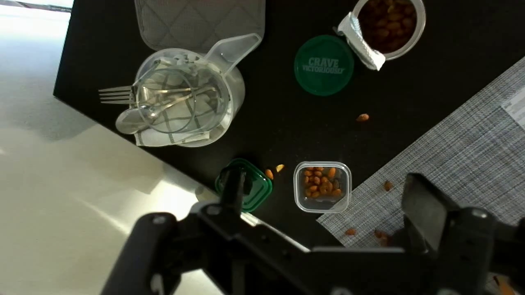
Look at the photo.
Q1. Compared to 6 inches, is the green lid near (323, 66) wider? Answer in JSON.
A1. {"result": false}

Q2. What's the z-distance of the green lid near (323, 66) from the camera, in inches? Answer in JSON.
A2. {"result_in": 17.7}

